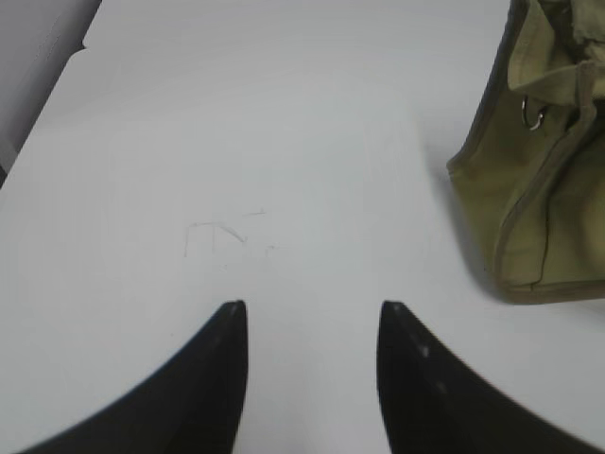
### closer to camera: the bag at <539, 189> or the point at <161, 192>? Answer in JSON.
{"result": "bag at <539, 189>"}

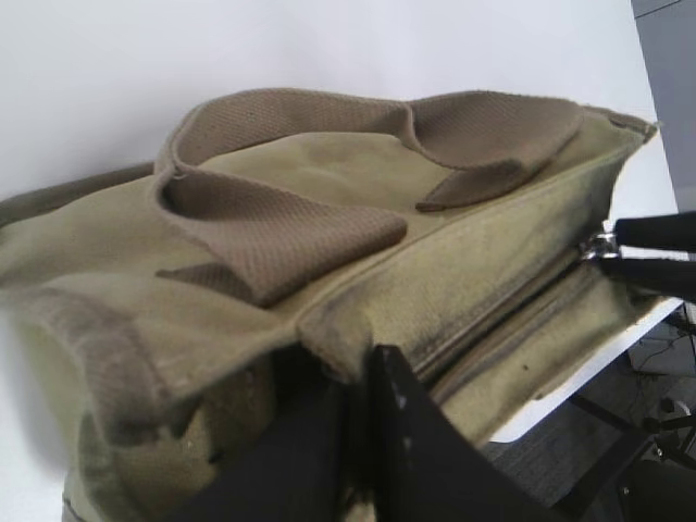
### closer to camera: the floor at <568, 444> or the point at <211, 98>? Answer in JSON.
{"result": "point at <211, 98>"}

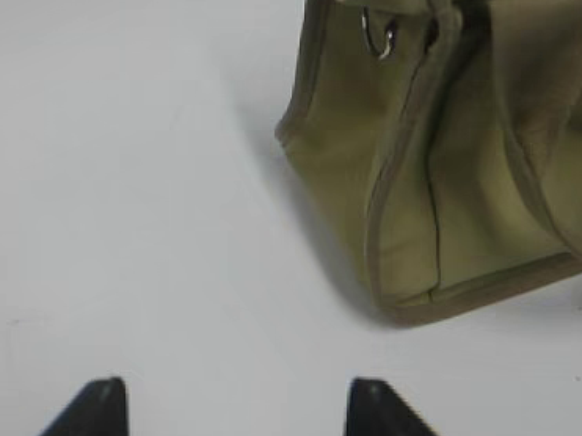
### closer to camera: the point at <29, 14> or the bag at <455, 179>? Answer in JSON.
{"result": "bag at <455, 179>"}

